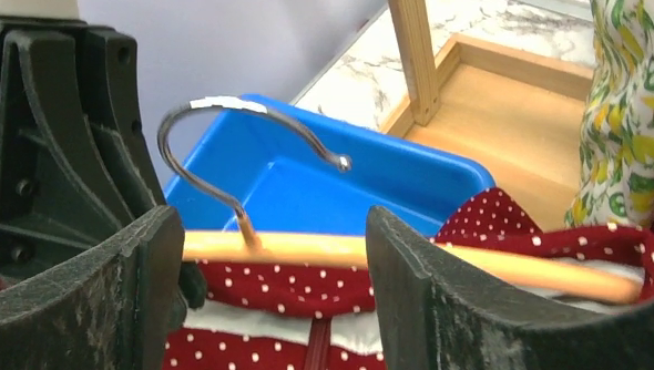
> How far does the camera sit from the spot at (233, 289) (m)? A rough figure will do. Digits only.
0.23
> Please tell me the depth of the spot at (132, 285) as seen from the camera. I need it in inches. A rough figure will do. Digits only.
4
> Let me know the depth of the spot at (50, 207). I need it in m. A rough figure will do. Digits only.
0.18
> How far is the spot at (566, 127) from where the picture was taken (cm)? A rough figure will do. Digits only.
64
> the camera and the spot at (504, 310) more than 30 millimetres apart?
yes
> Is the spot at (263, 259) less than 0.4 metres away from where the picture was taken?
yes
